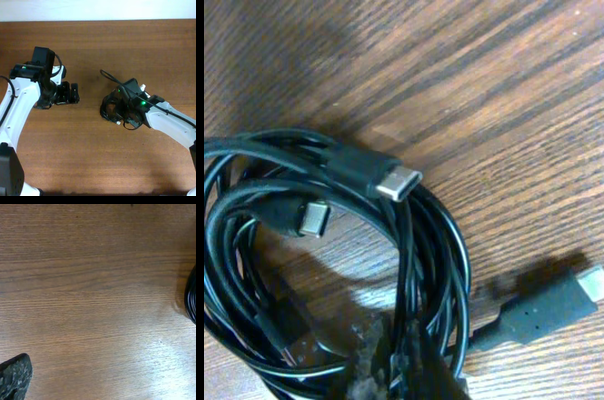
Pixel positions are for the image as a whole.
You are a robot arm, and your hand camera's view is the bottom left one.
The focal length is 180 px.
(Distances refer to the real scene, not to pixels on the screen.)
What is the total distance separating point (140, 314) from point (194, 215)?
0.432 ft

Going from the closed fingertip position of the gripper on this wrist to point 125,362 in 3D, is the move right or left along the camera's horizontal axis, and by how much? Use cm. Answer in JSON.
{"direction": "right", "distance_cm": 2.8}

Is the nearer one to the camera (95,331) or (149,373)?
(95,331)

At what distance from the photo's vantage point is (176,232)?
19.4 centimetres

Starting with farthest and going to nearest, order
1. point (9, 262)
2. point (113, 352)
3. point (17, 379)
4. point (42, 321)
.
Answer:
point (113, 352)
point (42, 321)
point (9, 262)
point (17, 379)

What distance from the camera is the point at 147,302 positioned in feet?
0.71

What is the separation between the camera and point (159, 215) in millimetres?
186

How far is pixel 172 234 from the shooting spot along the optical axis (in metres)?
0.19

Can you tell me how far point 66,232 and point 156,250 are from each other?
101 millimetres

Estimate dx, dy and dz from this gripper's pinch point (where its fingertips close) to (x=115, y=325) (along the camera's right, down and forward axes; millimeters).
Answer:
(12, -5, 125)

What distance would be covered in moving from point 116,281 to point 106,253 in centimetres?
3.2

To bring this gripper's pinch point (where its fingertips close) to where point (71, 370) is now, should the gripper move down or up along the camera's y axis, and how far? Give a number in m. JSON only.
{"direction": "down", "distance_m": 0.054}

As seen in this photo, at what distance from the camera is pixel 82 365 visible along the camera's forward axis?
0.755ft

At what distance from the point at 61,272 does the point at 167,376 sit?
21.8 centimetres

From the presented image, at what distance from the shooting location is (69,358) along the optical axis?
22.4cm

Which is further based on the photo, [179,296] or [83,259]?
[179,296]

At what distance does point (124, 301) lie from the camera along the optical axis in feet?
0.69

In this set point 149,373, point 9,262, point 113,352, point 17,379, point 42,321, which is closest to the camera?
point 17,379

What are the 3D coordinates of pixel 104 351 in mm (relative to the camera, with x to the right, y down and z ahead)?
(9, 64, 229)

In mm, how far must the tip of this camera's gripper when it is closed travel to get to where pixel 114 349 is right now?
139

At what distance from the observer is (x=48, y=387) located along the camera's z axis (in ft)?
0.76

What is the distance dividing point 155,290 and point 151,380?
0.14 m

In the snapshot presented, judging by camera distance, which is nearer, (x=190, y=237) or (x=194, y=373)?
(x=190, y=237)

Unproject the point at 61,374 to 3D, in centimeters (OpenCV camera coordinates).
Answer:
(-4.6, 9.2, 23.0)

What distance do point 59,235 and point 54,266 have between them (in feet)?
0.10

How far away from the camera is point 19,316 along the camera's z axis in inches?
7.84

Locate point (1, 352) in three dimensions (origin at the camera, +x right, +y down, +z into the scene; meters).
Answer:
(-0.106, 0.057, 0.209)
